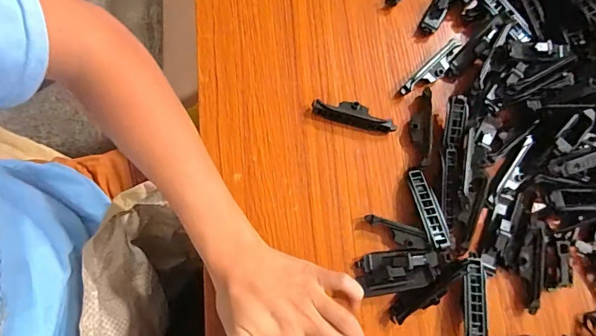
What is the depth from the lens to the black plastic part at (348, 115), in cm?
38.0
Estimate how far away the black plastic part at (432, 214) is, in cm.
35.3
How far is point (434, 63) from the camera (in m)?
0.379
